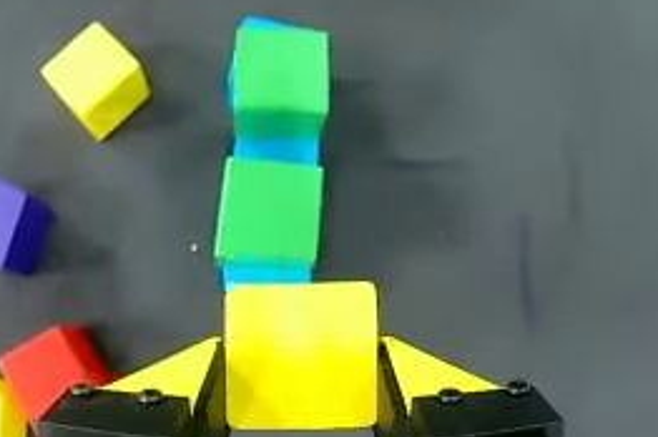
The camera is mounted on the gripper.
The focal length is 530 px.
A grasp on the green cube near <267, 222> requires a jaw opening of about 29 millimeters.
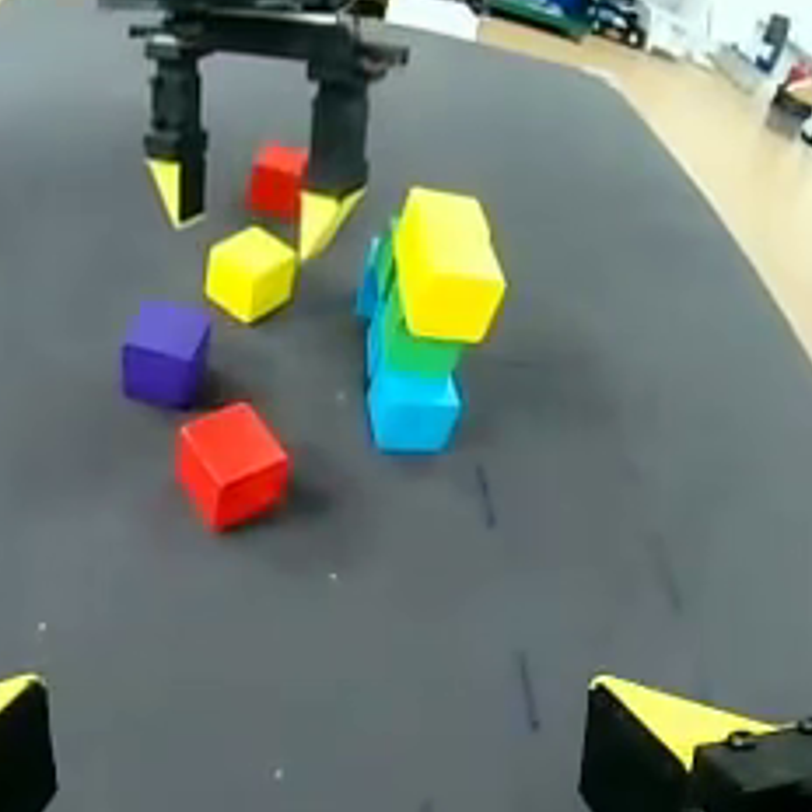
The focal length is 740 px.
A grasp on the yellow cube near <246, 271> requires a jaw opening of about 42 millimeters.
